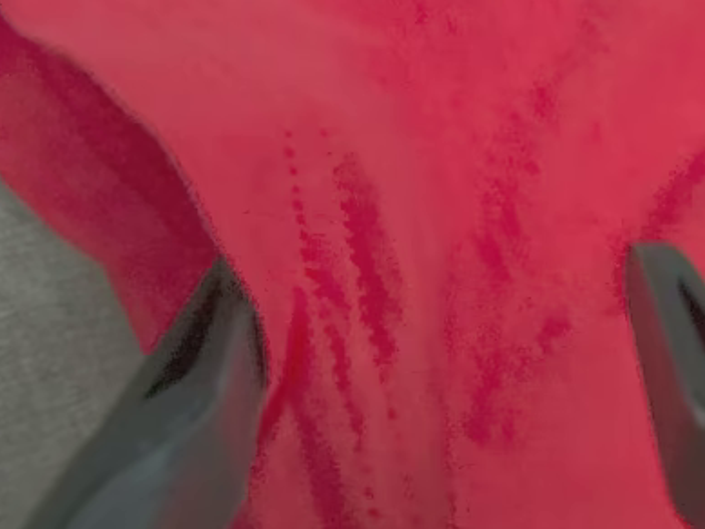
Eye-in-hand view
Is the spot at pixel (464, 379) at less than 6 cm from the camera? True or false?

false

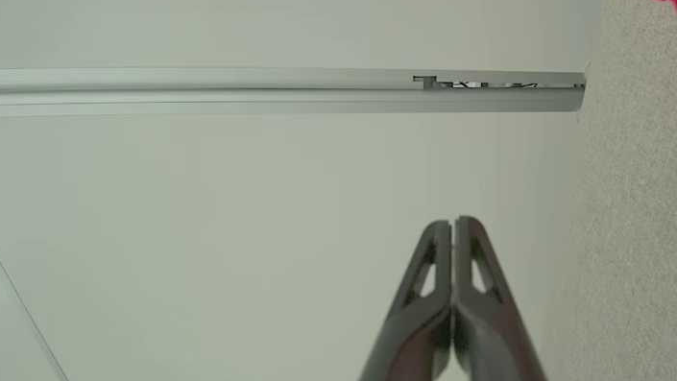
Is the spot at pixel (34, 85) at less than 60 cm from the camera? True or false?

false

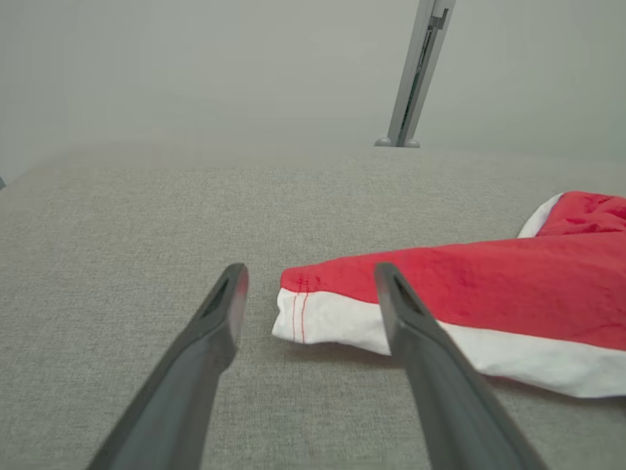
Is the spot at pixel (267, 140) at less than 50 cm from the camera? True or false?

false

